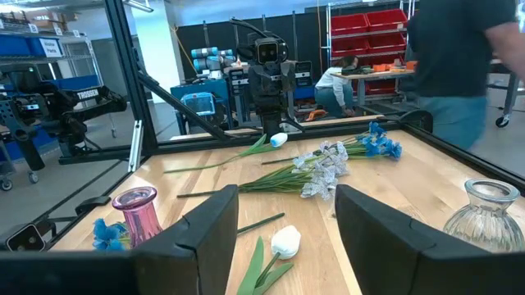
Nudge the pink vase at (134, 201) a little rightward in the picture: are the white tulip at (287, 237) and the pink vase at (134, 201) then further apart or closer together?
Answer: closer together
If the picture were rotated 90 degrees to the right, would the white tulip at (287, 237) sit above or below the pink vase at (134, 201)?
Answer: below
